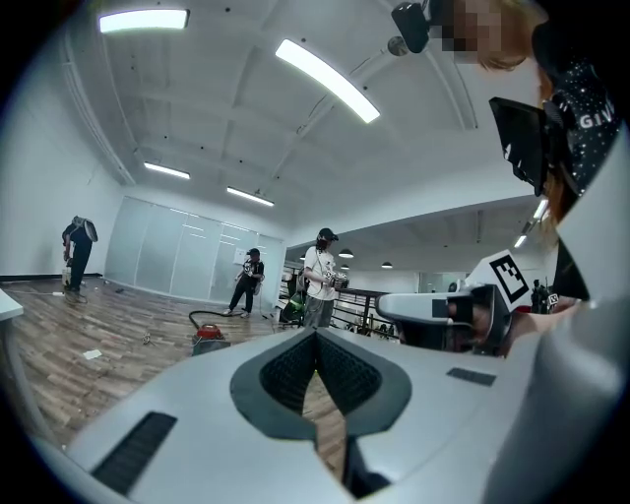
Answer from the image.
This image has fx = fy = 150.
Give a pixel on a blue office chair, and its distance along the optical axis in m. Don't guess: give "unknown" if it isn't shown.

unknown

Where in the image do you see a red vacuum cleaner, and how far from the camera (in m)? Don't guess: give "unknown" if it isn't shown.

(206, 336), 1.13m

